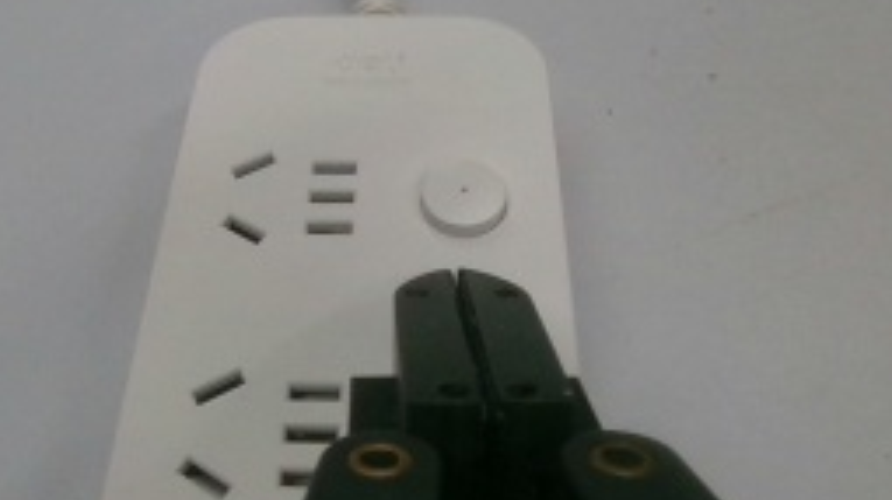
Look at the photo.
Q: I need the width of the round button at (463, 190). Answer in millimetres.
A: Best guess: 14 mm.
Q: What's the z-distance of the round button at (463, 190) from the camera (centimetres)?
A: Roughly 12.8 cm from the viewpoint.
